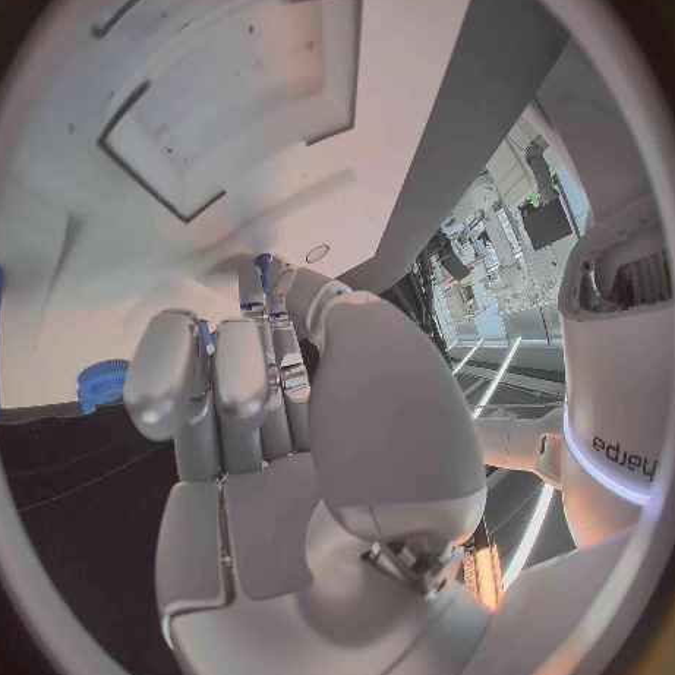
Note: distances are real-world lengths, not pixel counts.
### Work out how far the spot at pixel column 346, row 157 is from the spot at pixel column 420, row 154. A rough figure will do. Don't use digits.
three inches

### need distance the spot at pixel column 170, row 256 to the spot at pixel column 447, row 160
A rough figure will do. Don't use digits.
nine inches

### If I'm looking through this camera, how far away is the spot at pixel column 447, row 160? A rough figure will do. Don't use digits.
five inches

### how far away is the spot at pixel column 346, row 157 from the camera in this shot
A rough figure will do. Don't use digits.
three inches

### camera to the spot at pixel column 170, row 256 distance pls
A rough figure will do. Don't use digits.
three inches

